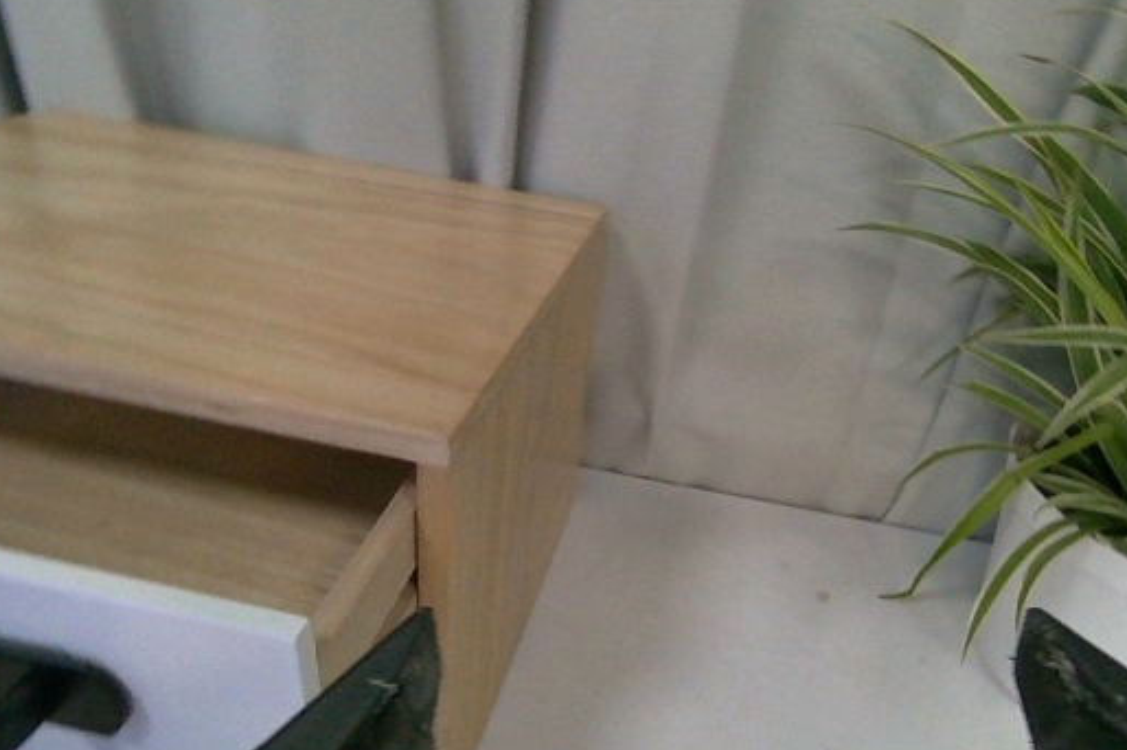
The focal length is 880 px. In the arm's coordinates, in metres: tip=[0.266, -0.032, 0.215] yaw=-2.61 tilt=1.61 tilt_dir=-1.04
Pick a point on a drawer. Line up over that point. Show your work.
Drawer: at (148, 654)
Spot straight below the gripper: below the image
Gap right in the image ≈ -0.131 m
Gap up in the image ≈ 0.098 m
Image right, in the arm's axes = (cos(yaw), sin(yaw)) = (cos(-2.61), sin(-2.61)) = (-0.862, -0.507)
Image up, in the arm's axes = (-sin(yaw), cos(yaw)) = (0.507, -0.862)
Move = gap right × image right + gap up × image up = -0.131 × (-0.862, -0.507) + 0.098 × (0.507, -0.862) = (0.163, -0.018) m
Goal = tip + move = (0.266, -0.032) + (0.163, -0.018) = (0.429, -0.050) m
Distance to move = √(0.163² + (-0.018)²) = 0.164 m
Lined up to begin with (within 0.02 m)? 0.164 ≥ 0.02, so no
